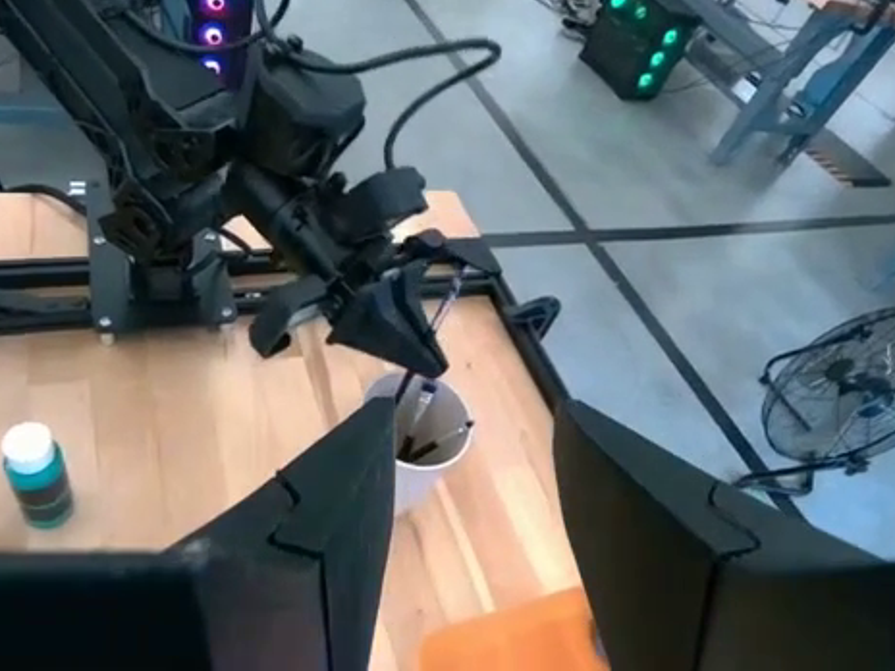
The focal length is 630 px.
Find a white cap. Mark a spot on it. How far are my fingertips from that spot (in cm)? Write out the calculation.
Where the fingertips would meet: pixel (484, 425), depth ≈ 10.9 cm
White cap: pixel (29, 438), depth ≈ 39.7 cm
Ahead = object depth - fingertip depth = 39.7 - 10.9 = 28.8 cm
Right of the fingertips ≈ -26.2 cm
Down from the fingertips ≈ 5.8 cm
Total distance = √(ahead² + right² + down²) = √(28.8² + (-26.2)² + 5.8²) = 39.4 cm
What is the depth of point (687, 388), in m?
2.008
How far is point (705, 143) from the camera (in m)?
3.300
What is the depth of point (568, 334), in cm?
201.7
